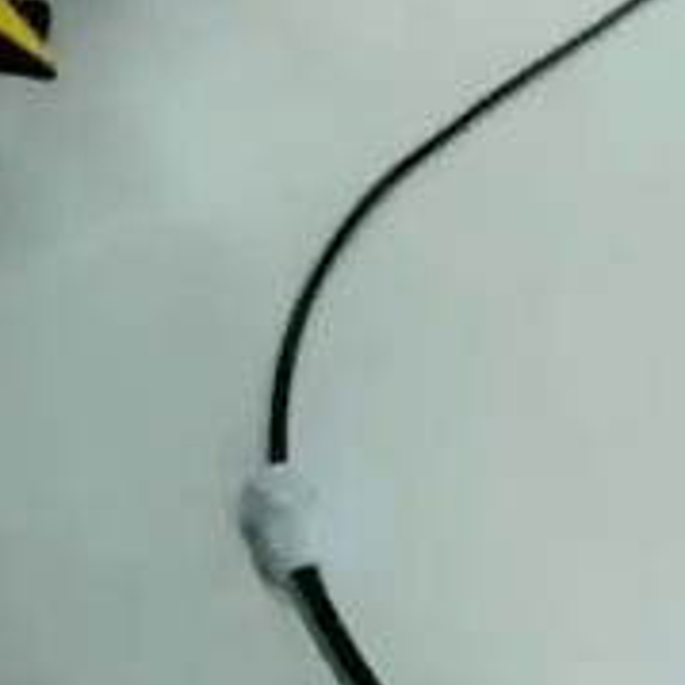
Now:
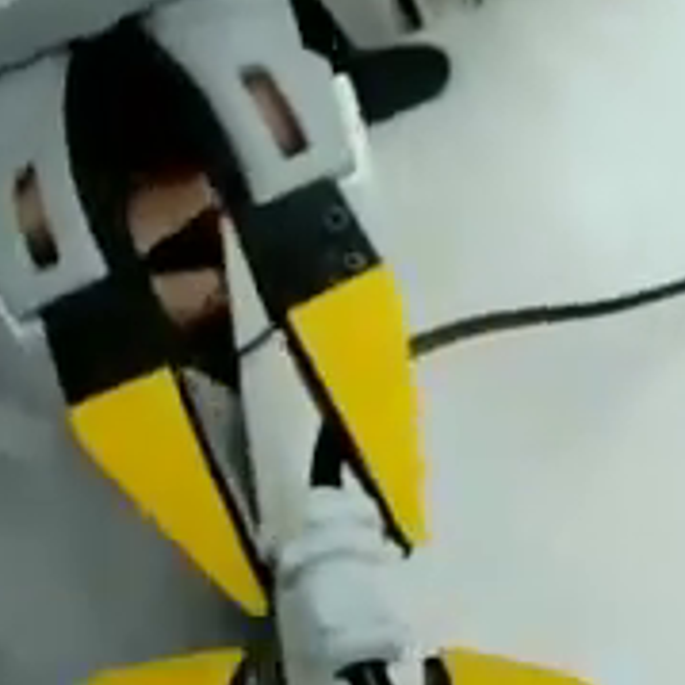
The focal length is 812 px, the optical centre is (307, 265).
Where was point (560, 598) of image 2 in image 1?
[182, 517]
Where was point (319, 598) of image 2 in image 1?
moved
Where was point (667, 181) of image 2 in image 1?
[273, 94]
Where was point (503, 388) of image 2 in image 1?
[100, 308]
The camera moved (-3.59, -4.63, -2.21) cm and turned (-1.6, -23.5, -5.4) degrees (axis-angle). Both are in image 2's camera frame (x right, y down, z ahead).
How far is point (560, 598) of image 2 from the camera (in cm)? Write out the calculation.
Same point in image 1: (182, 517)
Lens distortion: too large to triangulate
Estimated depth ≈ 26.2 cm
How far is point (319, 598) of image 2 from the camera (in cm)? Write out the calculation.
Same point in image 1: it moved, so can't triangulate
Estimated depth ≈ 11.9 cm
